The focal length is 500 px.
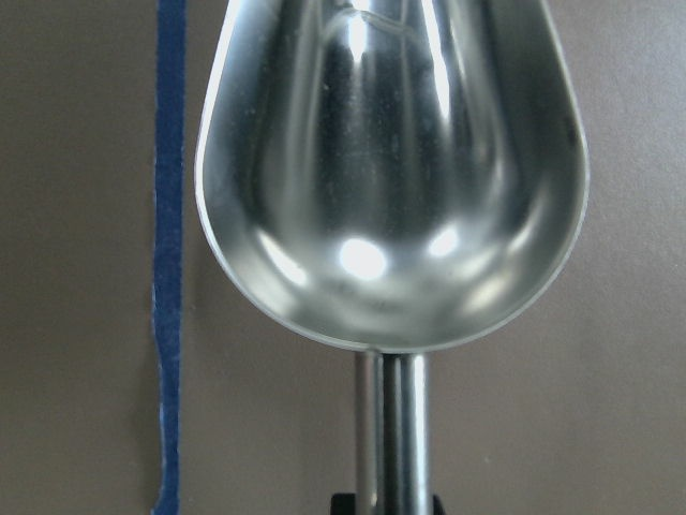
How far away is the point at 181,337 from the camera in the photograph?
178mm

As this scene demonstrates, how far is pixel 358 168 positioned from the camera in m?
0.14

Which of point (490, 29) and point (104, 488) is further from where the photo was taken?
point (104, 488)

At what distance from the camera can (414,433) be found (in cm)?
10.9

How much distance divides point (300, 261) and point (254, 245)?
1.4 centimetres

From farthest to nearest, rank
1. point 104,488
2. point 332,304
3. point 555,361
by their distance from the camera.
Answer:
point 555,361 → point 104,488 → point 332,304

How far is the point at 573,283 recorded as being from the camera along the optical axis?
0.20 metres

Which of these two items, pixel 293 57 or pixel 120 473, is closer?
pixel 293 57

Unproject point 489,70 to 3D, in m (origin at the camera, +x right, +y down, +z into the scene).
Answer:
(0.045, -0.058, 0.154)

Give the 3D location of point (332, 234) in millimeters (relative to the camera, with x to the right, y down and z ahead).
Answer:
(-3, -6, 140)

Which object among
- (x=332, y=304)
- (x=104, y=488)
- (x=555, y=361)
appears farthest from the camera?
(x=555, y=361)

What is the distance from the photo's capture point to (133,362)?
6.94 inches

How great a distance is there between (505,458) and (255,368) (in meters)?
0.11

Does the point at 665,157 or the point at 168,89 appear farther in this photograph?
the point at 665,157

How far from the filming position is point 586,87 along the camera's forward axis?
196 mm

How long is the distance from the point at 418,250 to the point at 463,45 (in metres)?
0.07

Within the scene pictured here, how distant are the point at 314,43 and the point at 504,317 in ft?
0.33

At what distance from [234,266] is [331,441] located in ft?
0.29

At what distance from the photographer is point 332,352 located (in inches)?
7.33

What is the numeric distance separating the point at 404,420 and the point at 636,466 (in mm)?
157

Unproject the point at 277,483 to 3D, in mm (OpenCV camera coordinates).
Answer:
(-25, 85, 186)

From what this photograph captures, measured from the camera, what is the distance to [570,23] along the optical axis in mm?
193

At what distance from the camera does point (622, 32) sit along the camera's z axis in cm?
19.7
